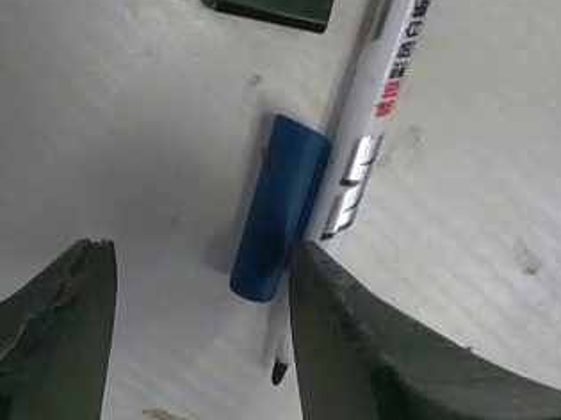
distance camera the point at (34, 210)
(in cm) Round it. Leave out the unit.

15

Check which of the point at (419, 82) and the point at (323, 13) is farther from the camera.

point at (419, 82)

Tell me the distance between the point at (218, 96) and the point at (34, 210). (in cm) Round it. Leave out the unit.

5

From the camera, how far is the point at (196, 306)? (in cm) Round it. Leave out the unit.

16

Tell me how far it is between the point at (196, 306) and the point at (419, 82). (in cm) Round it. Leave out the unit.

7

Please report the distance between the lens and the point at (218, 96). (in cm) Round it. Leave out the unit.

15

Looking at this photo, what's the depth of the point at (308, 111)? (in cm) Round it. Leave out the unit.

16

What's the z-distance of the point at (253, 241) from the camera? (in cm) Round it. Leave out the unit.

16

